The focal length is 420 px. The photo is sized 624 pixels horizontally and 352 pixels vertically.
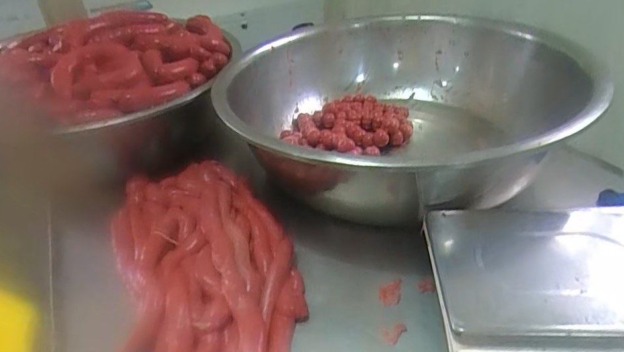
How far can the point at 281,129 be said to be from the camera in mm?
1080

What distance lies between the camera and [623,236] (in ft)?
2.034

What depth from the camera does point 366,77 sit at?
1.195m

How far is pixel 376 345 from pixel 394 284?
11.7cm

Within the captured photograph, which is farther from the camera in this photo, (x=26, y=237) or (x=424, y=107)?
(x=424, y=107)

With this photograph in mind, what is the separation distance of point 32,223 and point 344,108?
31.58 inches

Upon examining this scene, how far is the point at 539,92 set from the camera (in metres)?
0.964

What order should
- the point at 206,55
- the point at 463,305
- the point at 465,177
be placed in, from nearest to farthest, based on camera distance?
the point at 463,305, the point at 465,177, the point at 206,55

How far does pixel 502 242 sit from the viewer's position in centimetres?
64.0

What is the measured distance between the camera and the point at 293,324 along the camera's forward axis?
639 millimetres

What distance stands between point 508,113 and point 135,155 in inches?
36.84

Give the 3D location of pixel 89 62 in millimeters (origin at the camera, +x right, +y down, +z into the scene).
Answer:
(-469, -239, 892)

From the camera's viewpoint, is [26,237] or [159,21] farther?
[159,21]

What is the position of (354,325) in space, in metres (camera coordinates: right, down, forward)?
(0.064, 0.225, 0.639)

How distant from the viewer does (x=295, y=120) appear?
118.6 cm

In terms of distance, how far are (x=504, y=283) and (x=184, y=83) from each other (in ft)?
2.431

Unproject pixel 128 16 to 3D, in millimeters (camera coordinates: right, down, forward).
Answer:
(-472, -411, 1094)

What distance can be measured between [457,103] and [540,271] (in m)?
0.703

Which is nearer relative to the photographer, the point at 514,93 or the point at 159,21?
the point at 514,93

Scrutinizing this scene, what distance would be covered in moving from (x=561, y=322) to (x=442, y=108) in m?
0.727

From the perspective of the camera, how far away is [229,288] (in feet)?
2.242

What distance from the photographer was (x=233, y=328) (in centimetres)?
62.9

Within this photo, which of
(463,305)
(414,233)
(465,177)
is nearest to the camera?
(463,305)
